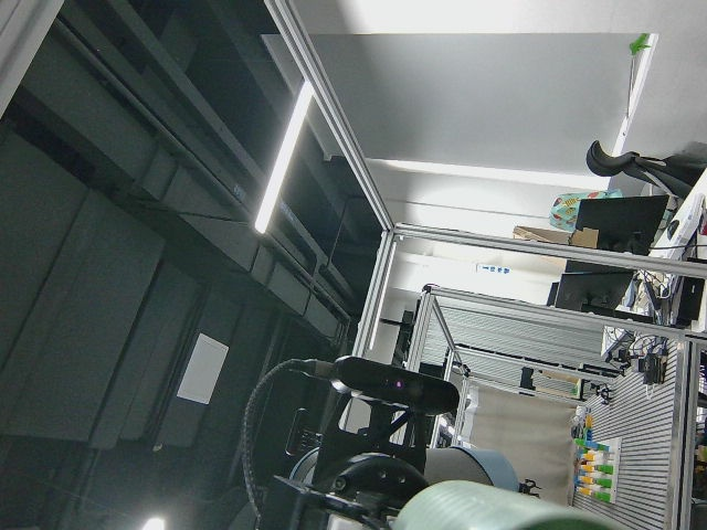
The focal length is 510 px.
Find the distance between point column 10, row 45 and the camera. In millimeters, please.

486 millimeters.

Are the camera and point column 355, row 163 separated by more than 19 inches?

Yes.

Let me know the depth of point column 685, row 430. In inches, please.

53.1 inches.

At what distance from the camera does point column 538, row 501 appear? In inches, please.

6.7 inches.

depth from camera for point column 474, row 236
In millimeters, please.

1517 millimeters.

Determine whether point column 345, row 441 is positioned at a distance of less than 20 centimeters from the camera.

No.

